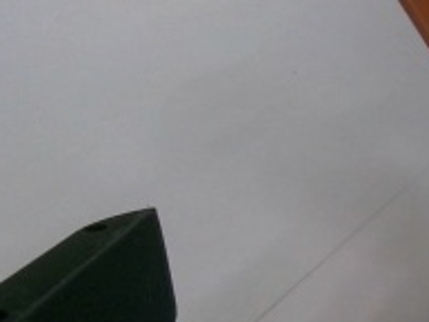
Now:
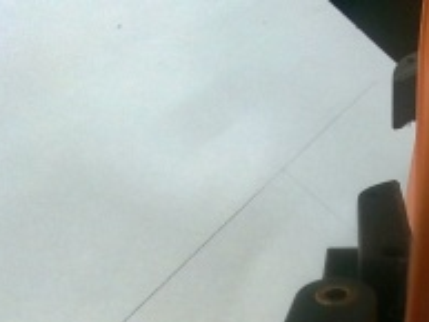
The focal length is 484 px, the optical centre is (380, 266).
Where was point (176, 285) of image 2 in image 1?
[335, 260]
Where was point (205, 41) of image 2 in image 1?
[359, 75]
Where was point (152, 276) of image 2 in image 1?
[317, 252]
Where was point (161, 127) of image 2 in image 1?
[324, 143]
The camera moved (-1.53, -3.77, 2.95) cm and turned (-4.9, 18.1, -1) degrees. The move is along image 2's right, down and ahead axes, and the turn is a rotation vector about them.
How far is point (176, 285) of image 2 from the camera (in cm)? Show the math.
Same point in image 1: (335, 260)
Lens distortion: small
Without the rotation = (335, 260) rotated by (4.9, -18.1, 1) degrees = (170, 214)
Disparity in y = 214 - 285 = -71 px
Pixels from centre = 214 - 266 = -52 px
Depth = (focal length * move down - pixels from centre * move ahead) / disparity = (484 * (-3.77) - (-52) * 2.95) / (-71) = (-1824.68 - (-153.4)) / (-71) = -1671.28 / (-71) = 23.5 cm
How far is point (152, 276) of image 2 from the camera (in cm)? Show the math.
Same point in image 1: (317, 252)
Lens distortion: small
Without the rotation = (317, 252) rotated by (4.9, -18.1, 1) degrees = (149, 204)
Disparity in y = 204 - 276 = -72 px
Pixels from centre = 204 - 266 = -62 px
Depth = (focal length * move down - pixels from centre * move ahead) / disparity = (484 * (-3.77) - (-62) * 2.95) / (-72) = (-1824.68 - (-182.9)) / (-72) = -1641.78 / (-72) = 22.8 cm
